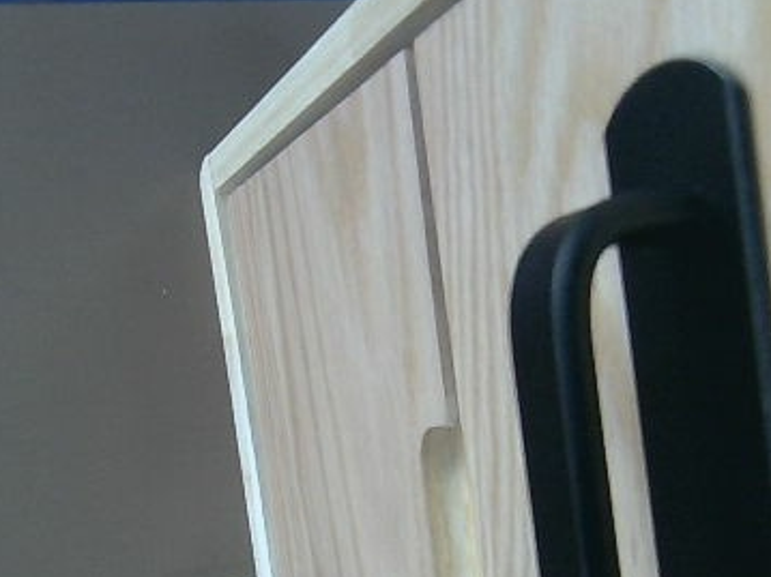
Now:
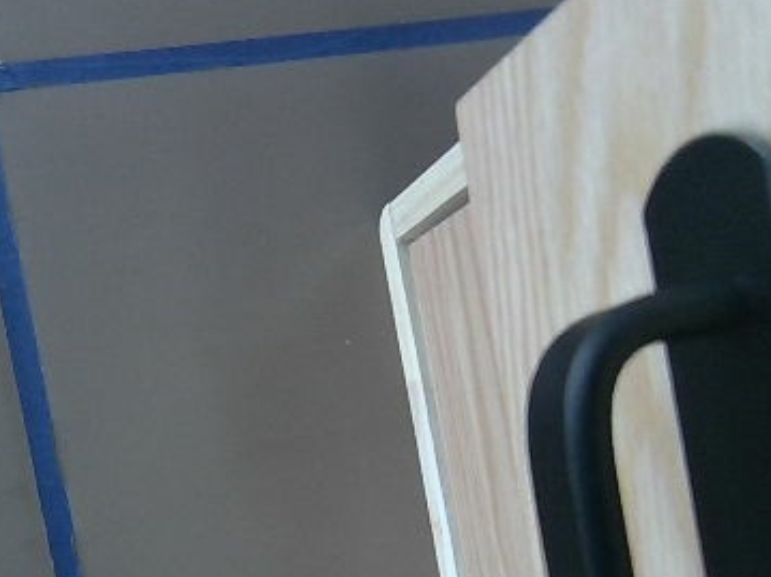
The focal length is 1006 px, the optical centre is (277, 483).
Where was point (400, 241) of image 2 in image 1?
[218, 191]
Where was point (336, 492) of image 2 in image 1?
[146, 442]
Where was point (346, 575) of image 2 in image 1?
[155, 526]
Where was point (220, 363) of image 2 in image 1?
[30, 307]
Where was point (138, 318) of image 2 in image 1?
out of view
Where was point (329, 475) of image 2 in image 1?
[140, 425]
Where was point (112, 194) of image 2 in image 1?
out of view
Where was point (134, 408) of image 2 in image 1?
out of view
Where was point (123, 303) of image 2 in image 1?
out of view
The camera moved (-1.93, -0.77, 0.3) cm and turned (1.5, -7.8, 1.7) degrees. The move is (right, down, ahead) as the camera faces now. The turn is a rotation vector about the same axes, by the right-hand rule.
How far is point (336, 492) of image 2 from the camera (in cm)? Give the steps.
In image 1: (146, 442)
Lens distortion: small
With the camera's turn undone = (146, 442) rotated by (-1.5, 7.8, -1.7) degrees = (283, 470)
Parallax in x = 283 − 336 = -53 px
Pixels from centre = 283 − 277 = 6 px
Depth = (focal length × move right − pixels from centre × move ahead) / parallax = (1006 × (-1.93) − 6 × 0.3) / (-53) = (-1941.58 − 1.8) / (-53) = -1943.38 / (-53) = 36.7 cm
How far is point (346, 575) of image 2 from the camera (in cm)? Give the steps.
In image 1: (155, 526)
Lens distortion: small
With the camera's turn undone = (155, 526) rotated by (-1.5, 7.8, -1.7) degrees = (294, 554)
Parallax in x = 294 − 346 = -52 px
Pixels from centre = 294 − 277 = 17 px
Depth = (focal length × move right − pixels from centre × move ahead) / parallax = (1006 × (-1.93) − 17 × 0.3) / (-52) = (-1941.58 − 5.1) / (-52) = -1946.68 / (-52) = 37.4 cm
